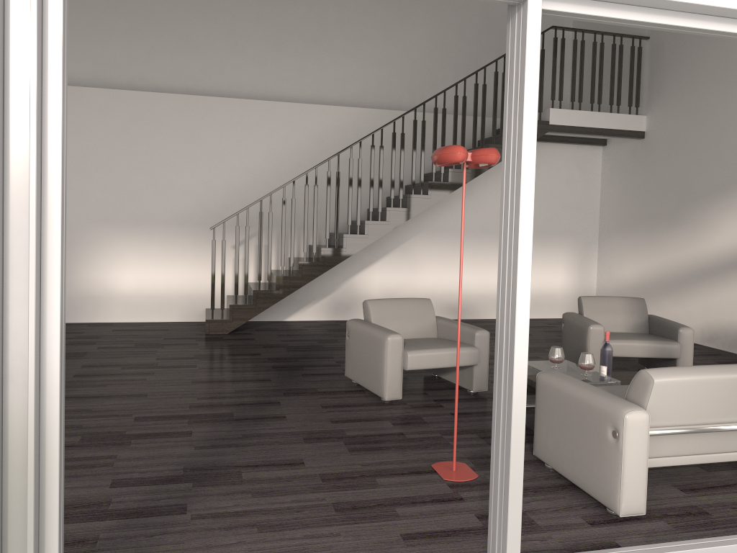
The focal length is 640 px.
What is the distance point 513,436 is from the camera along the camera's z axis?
229 centimetres

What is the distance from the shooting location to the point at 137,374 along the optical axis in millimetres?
5557

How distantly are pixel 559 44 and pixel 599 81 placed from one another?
2317 mm

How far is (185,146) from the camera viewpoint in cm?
840

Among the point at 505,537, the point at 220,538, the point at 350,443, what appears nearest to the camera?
the point at 505,537

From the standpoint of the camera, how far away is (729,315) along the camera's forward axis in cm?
746

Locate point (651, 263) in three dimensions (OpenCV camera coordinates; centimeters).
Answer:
(390, 17, 878)

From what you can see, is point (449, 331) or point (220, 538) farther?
point (449, 331)

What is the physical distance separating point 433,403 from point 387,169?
4798mm

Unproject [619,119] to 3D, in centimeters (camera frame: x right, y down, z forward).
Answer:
(348, -183, 885)

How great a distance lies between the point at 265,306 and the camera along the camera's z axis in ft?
25.5

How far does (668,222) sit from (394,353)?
5.37 m

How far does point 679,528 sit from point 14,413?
9.27 ft

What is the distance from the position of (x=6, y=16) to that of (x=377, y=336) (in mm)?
3587

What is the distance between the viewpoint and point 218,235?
8568mm

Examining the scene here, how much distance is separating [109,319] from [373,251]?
3.63m

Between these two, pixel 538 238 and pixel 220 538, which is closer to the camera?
pixel 220 538

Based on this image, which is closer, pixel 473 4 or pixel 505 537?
pixel 505 537

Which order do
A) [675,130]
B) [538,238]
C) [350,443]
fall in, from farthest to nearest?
[538,238], [675,130], [350,443]

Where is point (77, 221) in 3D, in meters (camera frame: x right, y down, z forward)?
(-3.71, -0.39, 8.13)

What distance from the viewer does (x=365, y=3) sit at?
992 cm

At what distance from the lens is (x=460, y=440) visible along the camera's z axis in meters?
4.09

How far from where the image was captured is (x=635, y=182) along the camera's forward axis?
9152 mm
